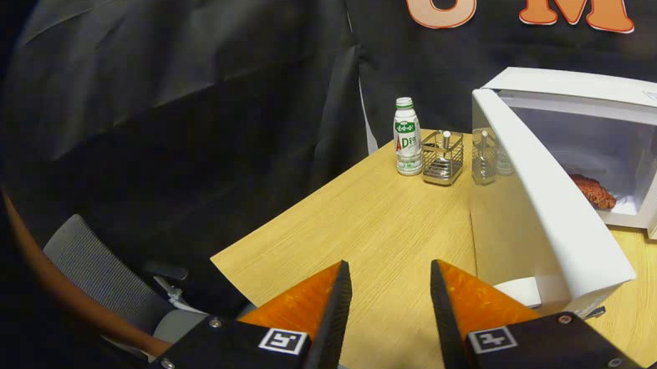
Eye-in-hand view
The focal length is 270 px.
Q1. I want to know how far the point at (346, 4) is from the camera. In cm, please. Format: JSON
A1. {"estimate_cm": 88.1}

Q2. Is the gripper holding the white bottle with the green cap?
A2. No, the bottle is standing on the table away from the gripper.

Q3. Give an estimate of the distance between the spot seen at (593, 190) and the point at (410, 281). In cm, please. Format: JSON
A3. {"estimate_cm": 33.4}

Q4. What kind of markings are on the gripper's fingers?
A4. They have square black-and-white markers that look like printed codes.

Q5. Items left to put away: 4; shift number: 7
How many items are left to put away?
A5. There are 4 items left to put away.

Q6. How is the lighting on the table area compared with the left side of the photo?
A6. Brighter on the table, darker on the left

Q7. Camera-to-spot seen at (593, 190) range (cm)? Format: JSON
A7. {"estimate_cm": 28.0}

